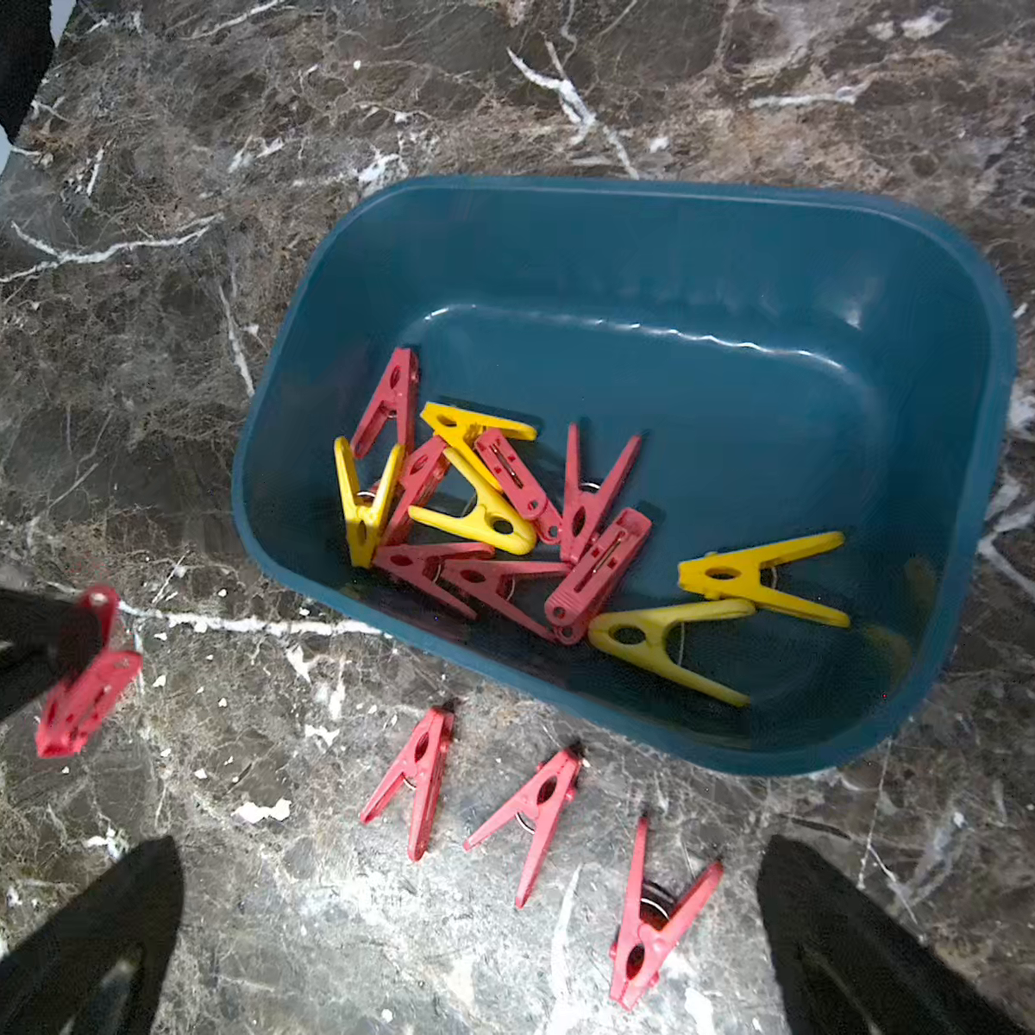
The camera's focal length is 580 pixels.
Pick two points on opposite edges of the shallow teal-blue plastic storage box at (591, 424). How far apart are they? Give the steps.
Real span ≈ 24.4 cm
Edges: (278, 335), (978, 535)
Apparent span = √((978 - 278)² + (535 - 335)²) = 728 px
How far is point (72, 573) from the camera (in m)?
0.358
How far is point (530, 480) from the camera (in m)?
0.246
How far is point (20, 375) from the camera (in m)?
0.425
